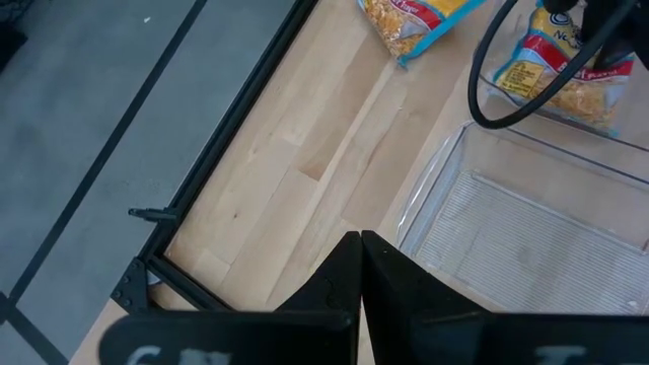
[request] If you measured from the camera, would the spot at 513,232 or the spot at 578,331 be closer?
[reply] I'd say the spot at 578,331.
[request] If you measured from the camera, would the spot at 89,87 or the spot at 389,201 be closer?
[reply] I'd say the spot at 389,201.
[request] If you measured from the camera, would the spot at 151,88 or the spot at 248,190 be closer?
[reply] I'd say the spot at 248,190.
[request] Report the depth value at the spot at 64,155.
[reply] 1617 millimeters from the camera.
